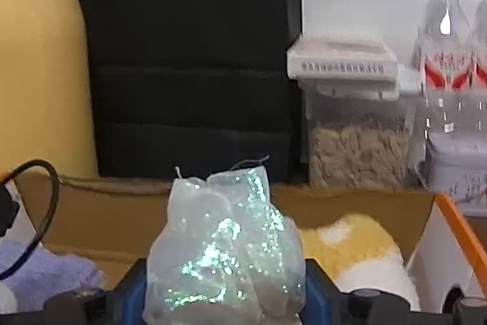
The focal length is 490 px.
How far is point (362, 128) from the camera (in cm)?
45.3
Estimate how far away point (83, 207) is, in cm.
36.3
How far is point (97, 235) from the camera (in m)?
0.370
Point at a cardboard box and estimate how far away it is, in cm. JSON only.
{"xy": [106, 221], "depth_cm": 36.3}
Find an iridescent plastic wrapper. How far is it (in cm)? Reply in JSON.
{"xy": [224, 296], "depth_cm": 11.5}
